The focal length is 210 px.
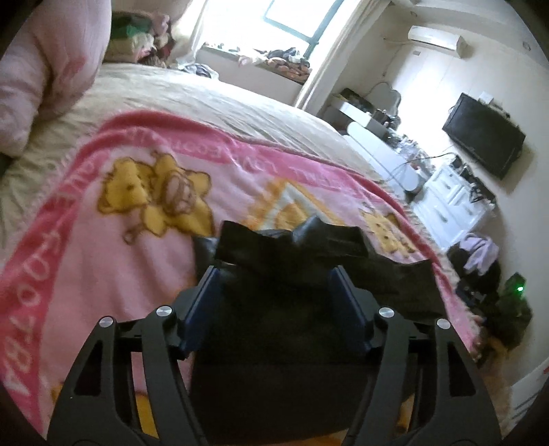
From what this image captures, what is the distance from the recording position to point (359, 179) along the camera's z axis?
0.73 meters

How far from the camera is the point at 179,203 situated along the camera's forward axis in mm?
295

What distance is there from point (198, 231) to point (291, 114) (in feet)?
3.73

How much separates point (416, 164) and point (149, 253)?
1984 mm

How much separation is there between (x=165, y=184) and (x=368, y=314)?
334mm

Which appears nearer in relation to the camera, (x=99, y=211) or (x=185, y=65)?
(x=99, y=211)

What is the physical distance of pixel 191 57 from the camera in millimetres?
1675

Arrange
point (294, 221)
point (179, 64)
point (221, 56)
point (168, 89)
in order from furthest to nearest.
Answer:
point (221, 56), point (179, 64), point (168, 89), point (294, 221)

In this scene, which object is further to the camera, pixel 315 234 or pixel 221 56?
pixel 221 56

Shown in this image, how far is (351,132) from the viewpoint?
84.16 inches

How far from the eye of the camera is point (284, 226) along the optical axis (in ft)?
1.23

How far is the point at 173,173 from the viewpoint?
1.071 feet

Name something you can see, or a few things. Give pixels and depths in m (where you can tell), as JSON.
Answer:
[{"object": "beige bedspread", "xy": [206, 103], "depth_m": 0.751}, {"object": "air conditioner", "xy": [436, 38]}, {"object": "pink blanket", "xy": [86, 240]}, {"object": "black leather garment", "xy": [292, 247]}, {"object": "dark television", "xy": [484, 134]}]

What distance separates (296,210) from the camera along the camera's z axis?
1.404ft

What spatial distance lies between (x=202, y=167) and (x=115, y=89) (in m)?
0.69

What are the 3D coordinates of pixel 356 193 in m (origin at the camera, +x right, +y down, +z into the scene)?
(0.260, -0.081, 0.635)

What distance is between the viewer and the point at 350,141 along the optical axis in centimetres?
212.8

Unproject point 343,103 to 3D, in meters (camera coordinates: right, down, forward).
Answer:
(0.884, -1.486, 2.323)
